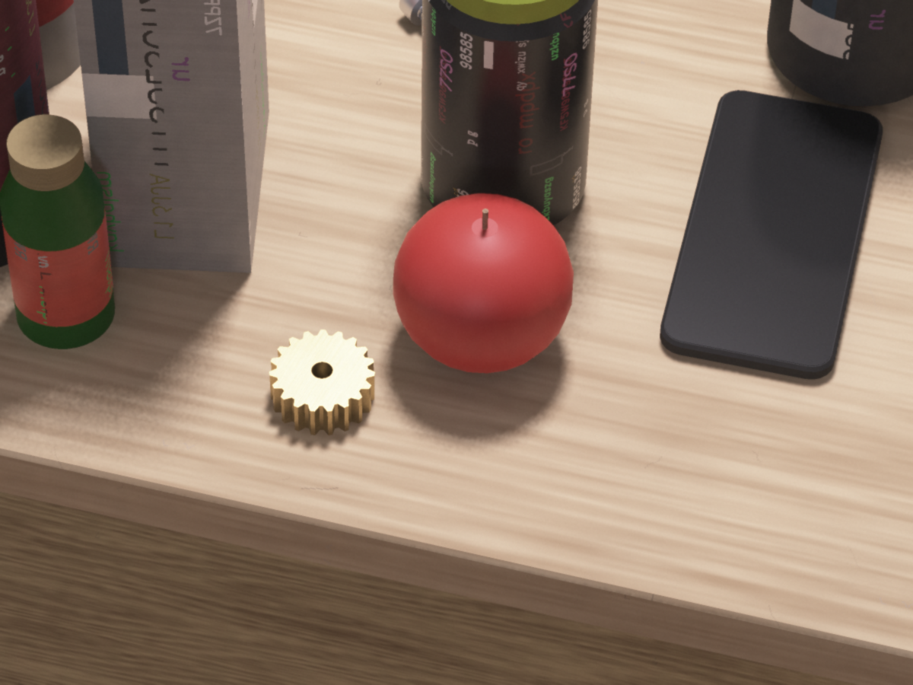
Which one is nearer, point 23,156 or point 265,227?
point 23,156

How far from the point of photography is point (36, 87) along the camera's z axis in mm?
1334

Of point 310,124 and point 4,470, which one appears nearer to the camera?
point 4,470

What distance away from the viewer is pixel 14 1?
1.286 m

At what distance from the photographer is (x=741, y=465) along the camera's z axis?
4.329 ft

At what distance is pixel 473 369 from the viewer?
4.348 ft

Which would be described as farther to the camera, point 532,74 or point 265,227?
point 265,227

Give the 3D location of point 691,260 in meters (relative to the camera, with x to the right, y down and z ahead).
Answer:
(0.101, -0.035, 1.380)

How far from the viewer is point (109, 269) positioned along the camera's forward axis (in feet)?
4.403

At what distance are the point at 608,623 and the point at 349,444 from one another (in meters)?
0.130

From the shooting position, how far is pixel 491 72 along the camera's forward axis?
1.313m

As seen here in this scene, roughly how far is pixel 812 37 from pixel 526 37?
7.08 inches

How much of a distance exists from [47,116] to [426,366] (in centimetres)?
19.2

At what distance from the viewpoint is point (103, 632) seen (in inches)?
82.59

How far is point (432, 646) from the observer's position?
2094 millimetres

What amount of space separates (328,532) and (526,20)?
22.2 cm

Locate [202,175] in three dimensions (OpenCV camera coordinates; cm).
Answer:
(-10.6, -7.0, 133.5)
